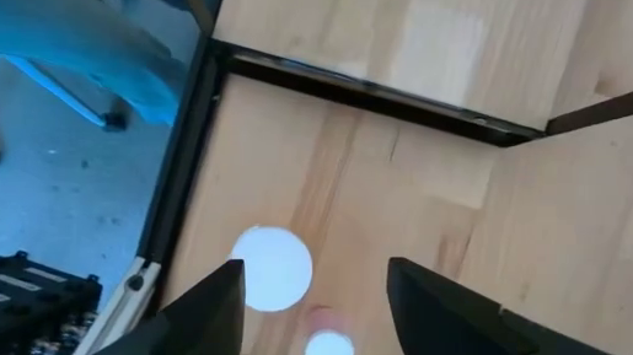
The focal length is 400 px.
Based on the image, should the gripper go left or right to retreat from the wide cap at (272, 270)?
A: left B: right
B

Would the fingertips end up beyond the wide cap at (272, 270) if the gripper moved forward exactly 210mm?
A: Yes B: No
A

